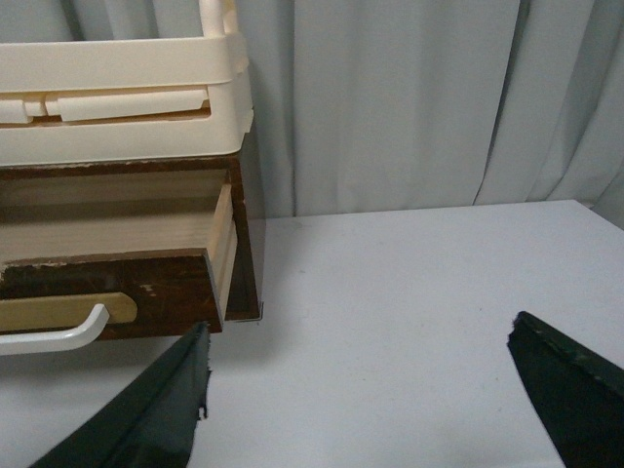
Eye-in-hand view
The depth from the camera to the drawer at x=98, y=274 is 10.7 inches.
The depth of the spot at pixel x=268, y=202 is 27.8 inches.
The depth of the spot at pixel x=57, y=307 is 11.0 inches.
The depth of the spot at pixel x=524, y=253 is 24.5 inches.
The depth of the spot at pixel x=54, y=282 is 10.7 inches.
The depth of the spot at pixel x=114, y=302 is 11.1 inches.
